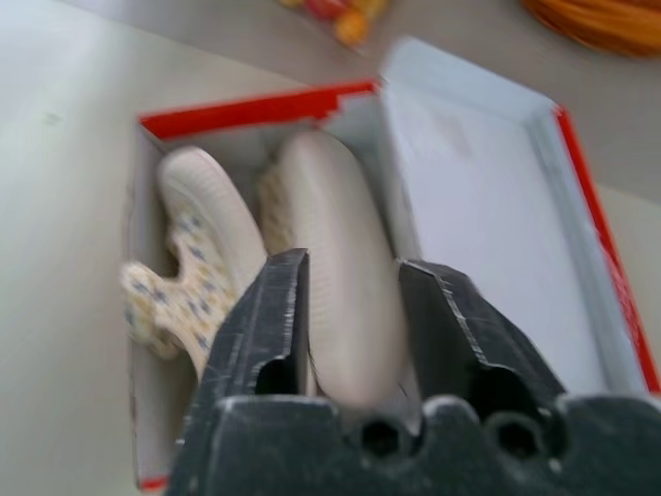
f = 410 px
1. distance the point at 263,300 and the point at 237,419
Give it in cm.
2.1 centimeters.
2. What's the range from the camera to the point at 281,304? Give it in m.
0.070 meters.
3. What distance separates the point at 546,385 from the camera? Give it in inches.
2.4 inches.
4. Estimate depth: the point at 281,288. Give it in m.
0.074 meters.
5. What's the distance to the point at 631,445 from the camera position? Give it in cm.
5.1 centimeters.
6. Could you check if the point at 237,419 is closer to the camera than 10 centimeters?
Yes.
